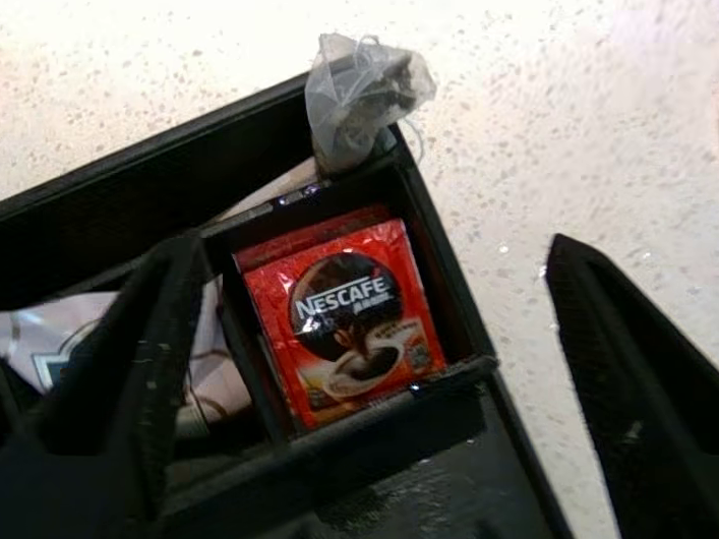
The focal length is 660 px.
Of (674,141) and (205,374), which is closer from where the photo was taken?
(205,374)

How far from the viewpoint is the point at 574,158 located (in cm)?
32.9

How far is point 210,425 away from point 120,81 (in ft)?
0.66

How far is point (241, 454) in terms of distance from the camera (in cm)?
24.5

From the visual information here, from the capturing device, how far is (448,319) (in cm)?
25.3

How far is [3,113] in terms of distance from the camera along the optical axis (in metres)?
0.34

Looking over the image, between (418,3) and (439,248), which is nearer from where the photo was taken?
(439,248)

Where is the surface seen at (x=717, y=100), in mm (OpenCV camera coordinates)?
(176, -83, 337)

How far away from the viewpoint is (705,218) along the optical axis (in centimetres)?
32.1

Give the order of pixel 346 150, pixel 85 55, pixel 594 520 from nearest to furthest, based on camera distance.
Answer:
pixel 346 150, pixel 594 520, pixel 85 55

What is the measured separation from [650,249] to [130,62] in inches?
10.89

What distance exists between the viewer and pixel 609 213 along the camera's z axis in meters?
0.32

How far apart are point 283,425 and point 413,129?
0.552 ft

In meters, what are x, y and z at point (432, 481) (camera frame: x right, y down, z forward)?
(0.030, 0.089, 0.278)

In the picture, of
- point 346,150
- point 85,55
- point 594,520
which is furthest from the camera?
point 85,55

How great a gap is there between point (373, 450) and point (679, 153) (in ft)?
0.67

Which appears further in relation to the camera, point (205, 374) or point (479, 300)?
point (479, 300)

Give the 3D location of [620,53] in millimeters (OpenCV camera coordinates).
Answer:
(131, -109, 344)

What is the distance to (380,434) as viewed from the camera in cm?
28.1

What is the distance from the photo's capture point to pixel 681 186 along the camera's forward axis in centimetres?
32.5

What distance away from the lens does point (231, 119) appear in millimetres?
230

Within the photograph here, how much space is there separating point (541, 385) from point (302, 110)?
159mm

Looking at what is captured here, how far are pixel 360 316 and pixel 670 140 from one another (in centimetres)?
18.7
